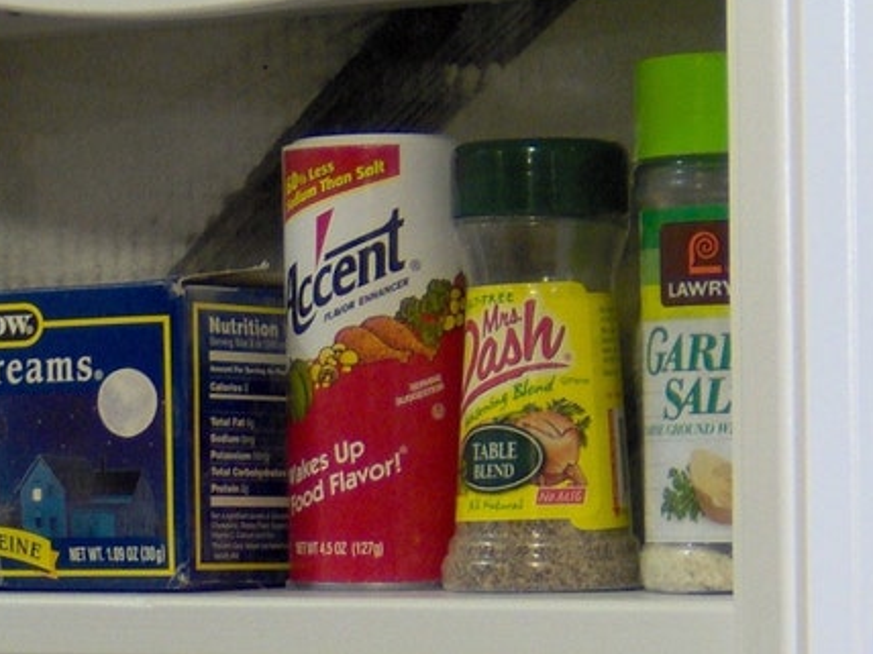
Question: So how far away from us is the blue box located at (x=43, y=439) in this picture? Give it in meters. Digits only.
Answer: 1.007

Question: Could you tell me how far apart the blue box located at (x=43, y=439) and the spice bottle located at (x=684, y=322) really are? Give it in meters. Digits only.
Answer: 0.186

Question: So how far away from us is the green bottle cap located at (x=541, y=178) in this picture? Give it in meters. Digits only.
Answer: 0.966

Question: please estimate depth for the spice bottle located at (x=684, y=322)
Give it in meters. Digits only.
Answer: 0.945

Question: how far away is the white wall shelf located at (x=814, y=322) from the camera in this shot
Give it in meters. Digits only.
Answer: 0.884

Question: Please compute the straight-line distance between the green bottle cap located at (x=541, y=178) and the white wall shelf located at (x=814, y=322). Give it in meters. Digits only.
Answer: 0.112

